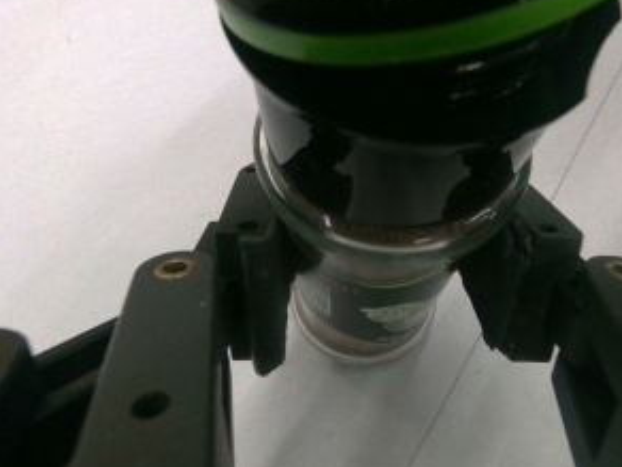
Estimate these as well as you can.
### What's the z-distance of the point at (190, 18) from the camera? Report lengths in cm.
Estimated at 19.9 centimeters.

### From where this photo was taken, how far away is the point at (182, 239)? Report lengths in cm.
Roughly 15.1 centimeters.

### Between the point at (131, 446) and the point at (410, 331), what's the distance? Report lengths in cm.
Just about 7.1 centimeters.

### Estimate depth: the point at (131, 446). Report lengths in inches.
The point at (131, 446) sits about 1.6 inches away.

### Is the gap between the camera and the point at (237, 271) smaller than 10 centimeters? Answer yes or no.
yes

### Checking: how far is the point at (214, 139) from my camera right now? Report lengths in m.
Somewhere near 0.169 meters.

